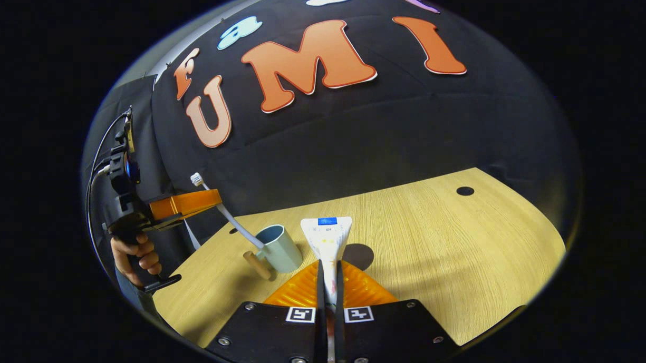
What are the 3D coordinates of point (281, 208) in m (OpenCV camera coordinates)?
(-0.155, 0.114, 0.604)

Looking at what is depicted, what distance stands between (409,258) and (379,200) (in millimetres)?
228

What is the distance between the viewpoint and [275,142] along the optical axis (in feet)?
1.583

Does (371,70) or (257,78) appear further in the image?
(257,78)

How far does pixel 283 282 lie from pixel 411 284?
0.767 feet

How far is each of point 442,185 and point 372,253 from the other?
12.00 inches

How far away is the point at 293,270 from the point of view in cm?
29.1

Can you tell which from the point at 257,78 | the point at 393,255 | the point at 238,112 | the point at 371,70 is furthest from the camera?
the point at 238,112

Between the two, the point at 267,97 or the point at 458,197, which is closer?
the point at 458,197

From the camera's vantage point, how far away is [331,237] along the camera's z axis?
136mm

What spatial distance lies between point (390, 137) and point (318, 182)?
0.259 metres

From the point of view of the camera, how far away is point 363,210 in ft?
1.410

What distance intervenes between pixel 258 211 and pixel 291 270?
0.404m

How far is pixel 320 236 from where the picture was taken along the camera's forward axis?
138 mm

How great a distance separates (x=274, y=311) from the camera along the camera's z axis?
58 mm

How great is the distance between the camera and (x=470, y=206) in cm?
27.1

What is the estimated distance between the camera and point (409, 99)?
338 millimetres

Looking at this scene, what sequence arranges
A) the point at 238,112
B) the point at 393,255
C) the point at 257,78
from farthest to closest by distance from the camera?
the point at 238,112 > the point at 257,78 > the point at 393,255

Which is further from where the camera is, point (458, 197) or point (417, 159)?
point (417, 159)

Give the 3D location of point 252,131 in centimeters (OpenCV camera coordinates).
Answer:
(-22.1, -17.9, 48.0)

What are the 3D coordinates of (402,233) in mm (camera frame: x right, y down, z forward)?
(161, 118, 300)

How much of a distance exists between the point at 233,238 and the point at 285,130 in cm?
43.7

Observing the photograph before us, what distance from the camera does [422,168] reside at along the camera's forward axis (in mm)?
428
